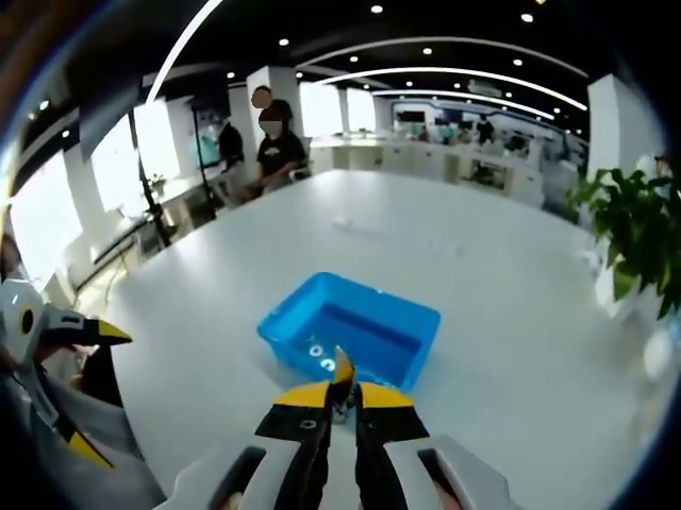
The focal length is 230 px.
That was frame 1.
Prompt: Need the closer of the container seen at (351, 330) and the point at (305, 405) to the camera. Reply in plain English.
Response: Going with the point at (305, 405).

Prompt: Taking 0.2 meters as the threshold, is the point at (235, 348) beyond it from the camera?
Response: yes

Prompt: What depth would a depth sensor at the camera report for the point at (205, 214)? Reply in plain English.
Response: That's 2.18 meters.

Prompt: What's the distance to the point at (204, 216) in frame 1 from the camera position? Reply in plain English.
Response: 2.19 meters from the camera.

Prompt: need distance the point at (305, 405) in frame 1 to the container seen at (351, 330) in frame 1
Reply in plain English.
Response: It's about 0.21 meters.

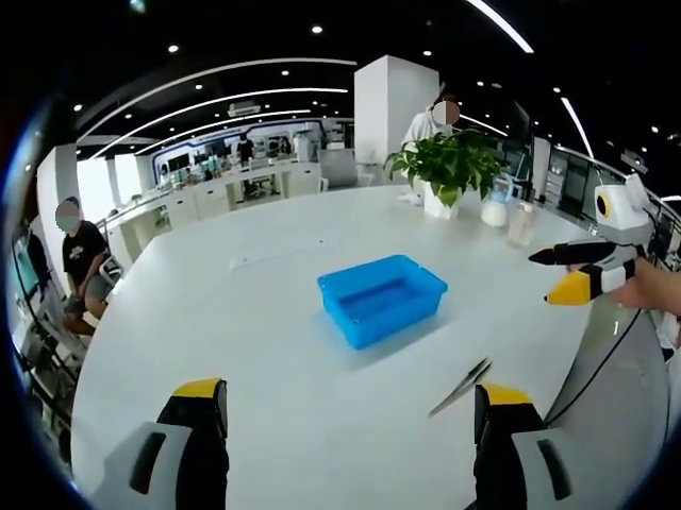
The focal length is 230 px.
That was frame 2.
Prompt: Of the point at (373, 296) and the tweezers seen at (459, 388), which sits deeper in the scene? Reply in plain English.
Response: The farther one is the point at (373, 296).

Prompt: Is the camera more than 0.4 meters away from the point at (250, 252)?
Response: yes

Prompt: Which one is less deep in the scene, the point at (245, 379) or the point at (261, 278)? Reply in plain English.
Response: The point at (245, 379), it seems.

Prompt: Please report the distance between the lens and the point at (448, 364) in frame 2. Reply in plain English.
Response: Its depth is about 0.26 meters.

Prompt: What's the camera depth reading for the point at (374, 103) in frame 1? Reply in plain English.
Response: It's about 4.48 meters away.

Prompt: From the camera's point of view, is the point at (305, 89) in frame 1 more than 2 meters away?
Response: yes

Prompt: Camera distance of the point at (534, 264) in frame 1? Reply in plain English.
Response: Roughly 0.36 meters from the viewpoint.

